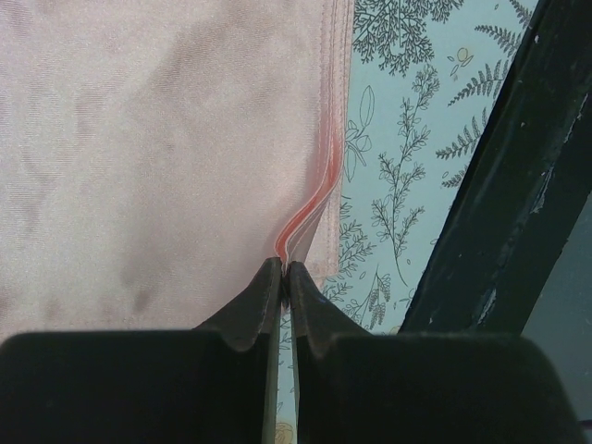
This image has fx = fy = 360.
**Which is further off, the spot at pixel (483,139) or the spot at pixel (191,220)?
A. the spot at pixel (483,139)
B. the spot at pixel (191,220)**
A. the spot at pixel (483,139)

**Which is further off, the spot at pixel (242,51) or the spot at pixel (381,279)?
A. the spot at pixel (242,51)
B. the spot at pixel (381,279)**
B. the spot at pixel (381,279)

**Which is further off, the spot at pixel (180,96) or the spot at pixel (437,90)?
A. the spot at pixel (437,90)
B. the spot at pixel (180,96)**
A. the spot at pixel (437,90)

**Guess how far the spot at pixel (373,137) is from the lens.
A. 7.8 cm
B. 19.5 cm
C. 12.4 cm**
B. 19.5 cm

**Distance, the spot at pixel (180,96) to the spot at pixel (437,90)?
A. 29.5 cm
B. 6.7 cm
C. 62.0 cm
D. 14.1 cm**
D. 14.1 cm

**Distance, the spot at pixel (242,51) to the spot at pixel (373,137)?
A. 8.1 cm
B. 4.4 cm
C. 1.3 cm
D. 2.4 cm**
A. 8.1 cm

**Estimate, in the real 3D scene, the distance from the spot at pixel (483,139) to the spot at pixel (381,279).
A. 45.5 cm
B. 93.1 cm
C. 22.2 cm
D. 10.9 cm**
D. 10.9 cm

